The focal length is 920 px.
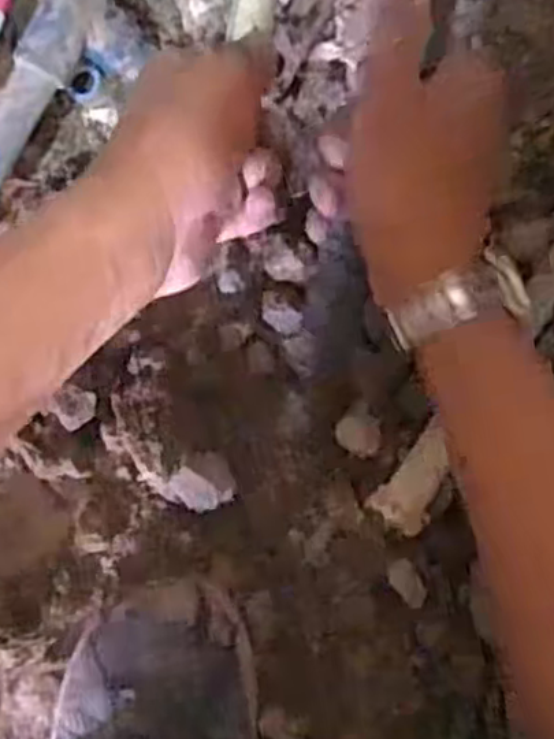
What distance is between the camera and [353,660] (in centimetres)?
51.1

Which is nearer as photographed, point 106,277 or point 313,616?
point 106,277

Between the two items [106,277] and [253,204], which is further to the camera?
[253,204]

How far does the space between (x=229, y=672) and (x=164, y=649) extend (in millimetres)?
38

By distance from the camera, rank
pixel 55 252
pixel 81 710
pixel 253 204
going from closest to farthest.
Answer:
pixel 55 252 → pixel 253 204 → pixel 81 710

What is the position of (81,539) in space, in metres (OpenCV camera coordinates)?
(-0.112, 0.097, 0.513)

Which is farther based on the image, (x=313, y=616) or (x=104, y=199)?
(x=313, y=616)

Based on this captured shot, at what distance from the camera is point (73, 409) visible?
0.49 meters

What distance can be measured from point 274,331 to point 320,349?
2.8 centimetres

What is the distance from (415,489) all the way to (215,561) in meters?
0.12

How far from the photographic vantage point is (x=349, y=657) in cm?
51.1

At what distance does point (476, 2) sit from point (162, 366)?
10.29 inches

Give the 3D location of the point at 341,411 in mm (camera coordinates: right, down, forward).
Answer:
(35, 23, 510)

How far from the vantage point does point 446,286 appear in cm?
38.2

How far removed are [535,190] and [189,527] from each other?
266mm

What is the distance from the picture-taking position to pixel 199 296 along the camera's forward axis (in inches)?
20.62

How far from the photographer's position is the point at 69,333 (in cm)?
33.5

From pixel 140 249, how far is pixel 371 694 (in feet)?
0.97

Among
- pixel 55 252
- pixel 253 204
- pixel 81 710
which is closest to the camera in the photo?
pixel 55 252

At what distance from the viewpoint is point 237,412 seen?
20.09 inches

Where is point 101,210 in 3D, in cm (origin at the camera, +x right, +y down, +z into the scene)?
(-6.3, -5.7, 32.8)

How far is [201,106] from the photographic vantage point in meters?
0.35

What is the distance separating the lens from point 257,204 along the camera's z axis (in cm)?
40.0
